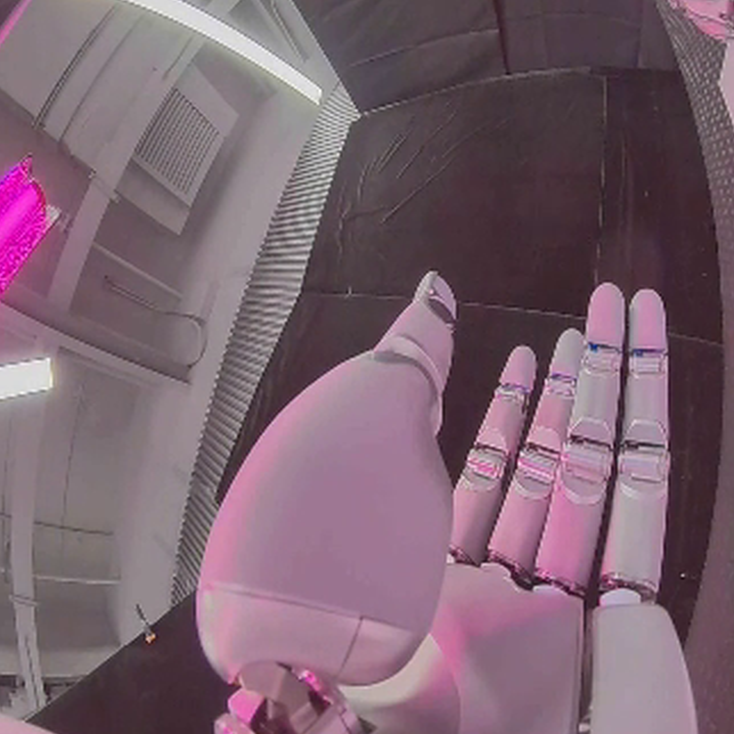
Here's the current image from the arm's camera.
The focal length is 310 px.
- Which is farther out, pixel <240, 395> or pixel <486, 160>?
- pixel <240, 395>
- Work out how far pixel <536, 329> is from the camera's viewpoint. Report lengths in mm.
- 576 mm
- In terms of distance to the camera, which is greater: pixel <384, 85> or pixel <687, 374>?
- pixel <384, 85>
- Could you figure out which of pixel <543, 313> and pixel <254, 213> is farther away?
- pixel <254, 213>
- distance pixel <254, 213> and pixel <240, 395>
Report lengths in mm.
- 904 mm
- Judging from the image, how far is pixel <486, 160> from pixel <687, 374>, in mm?
- 651 mm
